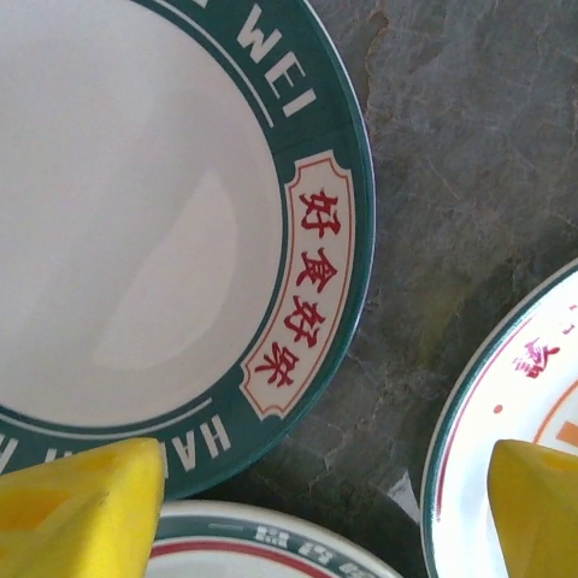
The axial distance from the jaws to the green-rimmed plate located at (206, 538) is 3.3 centimeters.
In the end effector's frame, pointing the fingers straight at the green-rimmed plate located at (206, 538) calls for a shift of 3.9 centimeters left and 7.0 centimeters down.
